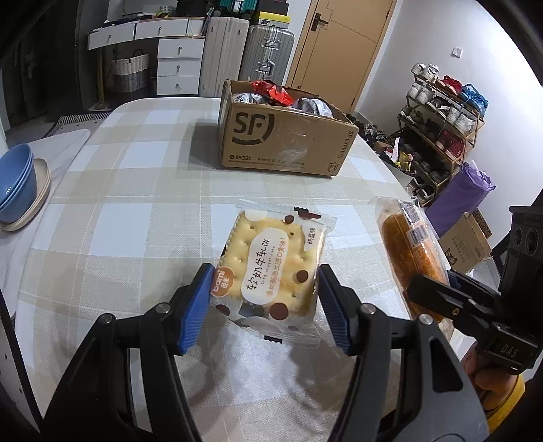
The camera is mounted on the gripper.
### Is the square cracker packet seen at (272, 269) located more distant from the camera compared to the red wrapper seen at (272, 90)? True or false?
False.

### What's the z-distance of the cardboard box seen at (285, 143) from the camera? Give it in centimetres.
27.7

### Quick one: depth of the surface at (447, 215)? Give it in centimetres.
107.5

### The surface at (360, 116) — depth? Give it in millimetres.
2208

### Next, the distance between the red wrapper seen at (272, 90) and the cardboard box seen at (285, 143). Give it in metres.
0.103

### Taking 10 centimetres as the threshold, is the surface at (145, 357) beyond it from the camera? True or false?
False.

